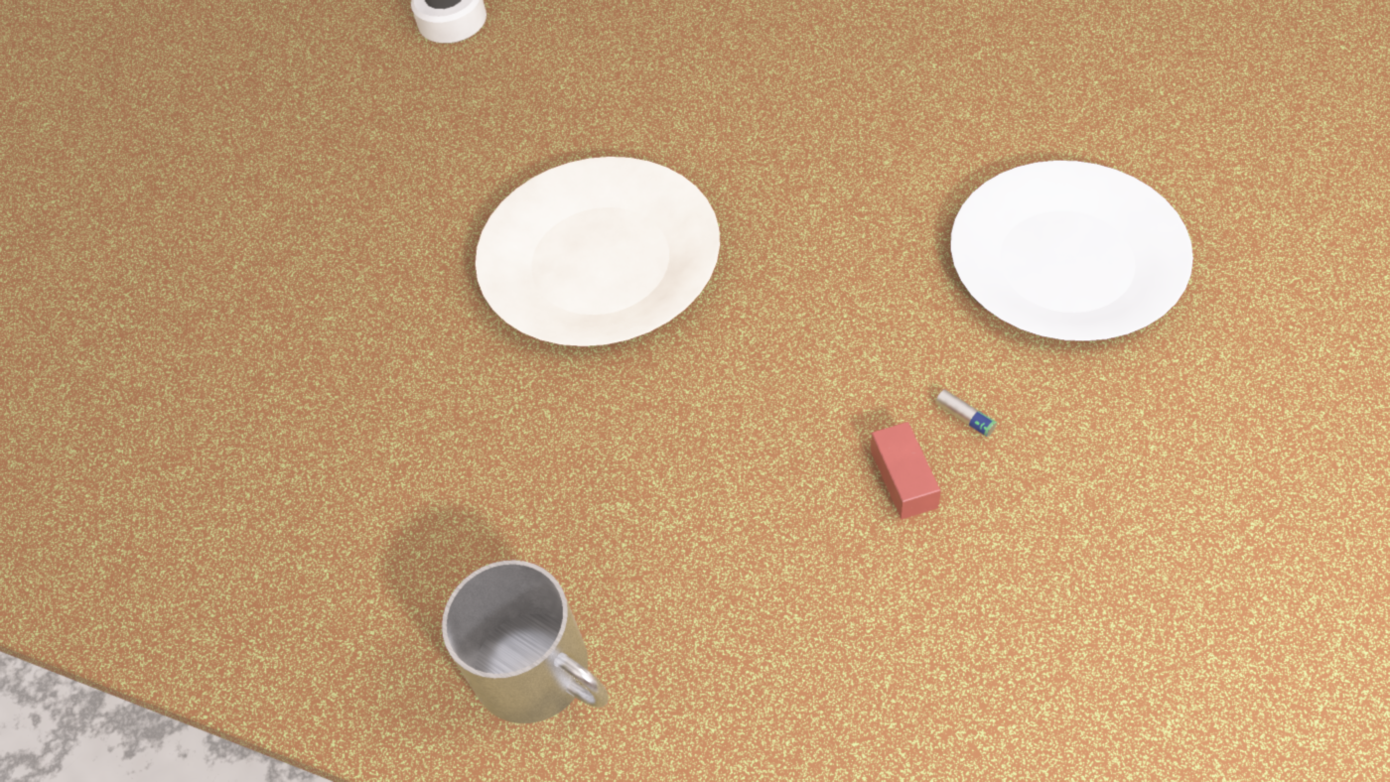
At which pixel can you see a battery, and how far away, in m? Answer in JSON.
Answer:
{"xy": [966, 413], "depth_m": 1.017}

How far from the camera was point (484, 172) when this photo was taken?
1.234m

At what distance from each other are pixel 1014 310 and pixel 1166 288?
0.126 metres

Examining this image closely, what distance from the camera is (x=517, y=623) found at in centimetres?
96.0

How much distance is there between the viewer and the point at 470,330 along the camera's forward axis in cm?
112.6

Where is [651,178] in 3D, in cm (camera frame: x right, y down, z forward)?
(-4.0, -19.7, 118.6)

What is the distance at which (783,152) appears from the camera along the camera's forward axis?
3.979 feet

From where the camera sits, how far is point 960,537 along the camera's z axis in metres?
0.971

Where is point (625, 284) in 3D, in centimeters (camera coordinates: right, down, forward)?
(-6.1, -9.5, 113.5)

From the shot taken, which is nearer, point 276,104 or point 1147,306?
point 1147,306

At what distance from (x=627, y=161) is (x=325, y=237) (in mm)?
294

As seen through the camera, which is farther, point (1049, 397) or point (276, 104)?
point (276, 104)

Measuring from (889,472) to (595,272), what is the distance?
1.105 ft

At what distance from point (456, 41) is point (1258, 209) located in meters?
0.803

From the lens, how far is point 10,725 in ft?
6.039

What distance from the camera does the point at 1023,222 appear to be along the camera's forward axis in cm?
113.3

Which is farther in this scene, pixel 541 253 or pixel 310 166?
pixel 310 166

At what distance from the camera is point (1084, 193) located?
113.6cm
